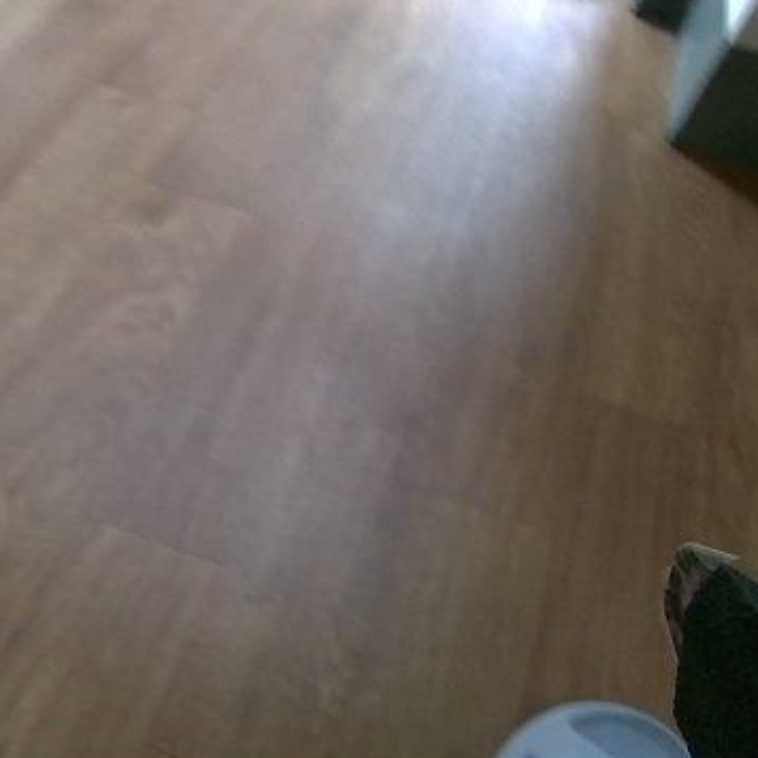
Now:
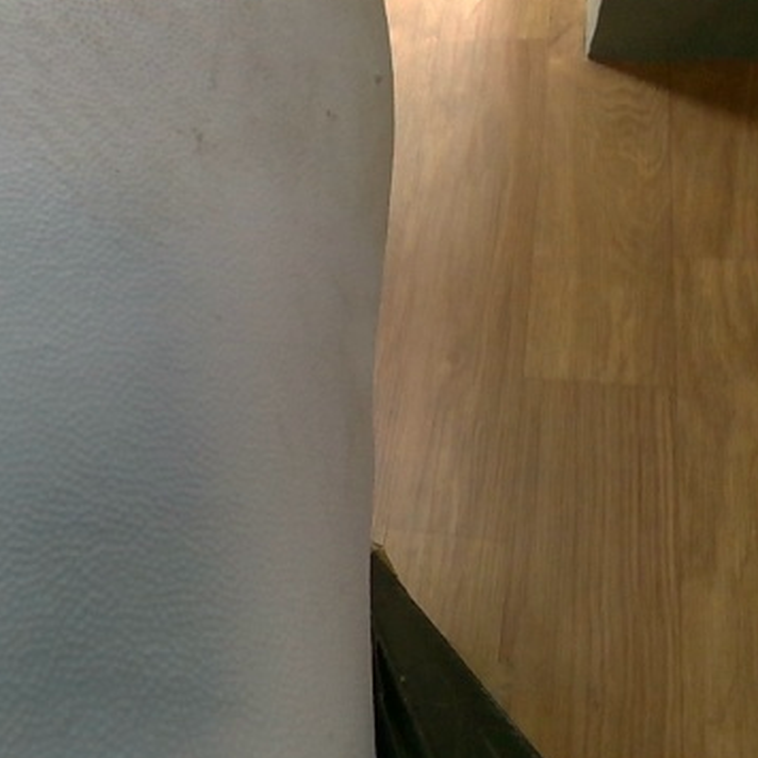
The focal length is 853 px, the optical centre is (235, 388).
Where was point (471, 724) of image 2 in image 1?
on the gripper
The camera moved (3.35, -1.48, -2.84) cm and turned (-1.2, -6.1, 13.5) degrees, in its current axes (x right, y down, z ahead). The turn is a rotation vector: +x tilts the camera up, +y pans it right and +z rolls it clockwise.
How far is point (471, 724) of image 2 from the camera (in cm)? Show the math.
Match in image 1: it moves with the camera, so can't triangulate
Depth by eye ≈ 6.8 cm
